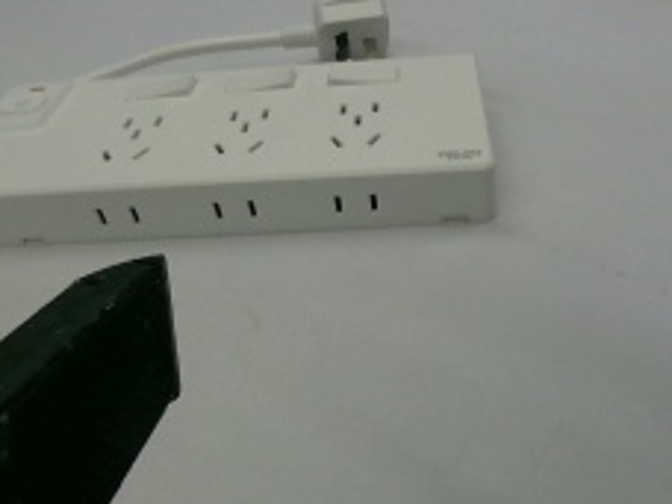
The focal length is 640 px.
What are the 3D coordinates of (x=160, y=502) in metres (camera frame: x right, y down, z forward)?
(-0.043, 0.063, 0.166)

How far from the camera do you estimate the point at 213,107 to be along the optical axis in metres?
0.266

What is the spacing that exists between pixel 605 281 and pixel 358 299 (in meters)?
0.080

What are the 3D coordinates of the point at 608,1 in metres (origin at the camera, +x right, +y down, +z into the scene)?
(0.159, -0.146, 0.355)

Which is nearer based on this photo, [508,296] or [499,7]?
[508,296]

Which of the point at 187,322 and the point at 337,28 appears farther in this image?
the point at 337,28

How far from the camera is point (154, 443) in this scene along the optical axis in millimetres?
179

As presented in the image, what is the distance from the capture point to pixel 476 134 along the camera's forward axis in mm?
227

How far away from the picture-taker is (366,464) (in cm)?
16.5

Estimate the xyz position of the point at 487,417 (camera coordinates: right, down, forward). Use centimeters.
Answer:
(4.1, 4.4, 16.9)

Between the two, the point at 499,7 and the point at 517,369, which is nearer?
the point at 517,369

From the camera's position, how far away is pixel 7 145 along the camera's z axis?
0.263m

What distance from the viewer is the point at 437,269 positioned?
213 mm

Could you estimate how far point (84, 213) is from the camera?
0.792ft

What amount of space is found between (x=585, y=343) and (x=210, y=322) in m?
0.116

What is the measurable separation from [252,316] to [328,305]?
25mm

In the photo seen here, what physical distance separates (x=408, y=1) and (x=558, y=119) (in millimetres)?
161

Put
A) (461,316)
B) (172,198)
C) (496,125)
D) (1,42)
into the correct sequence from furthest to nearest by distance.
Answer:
(1,42) > (496,125) > (172,198) > (461,316)

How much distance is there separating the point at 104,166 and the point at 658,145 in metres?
0.216

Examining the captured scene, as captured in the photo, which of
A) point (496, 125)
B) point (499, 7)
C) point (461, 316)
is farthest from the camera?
point (499, 7)

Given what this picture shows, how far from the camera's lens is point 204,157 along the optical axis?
0.238m

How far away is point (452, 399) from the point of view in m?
0.175

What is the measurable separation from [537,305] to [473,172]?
0.165 feet
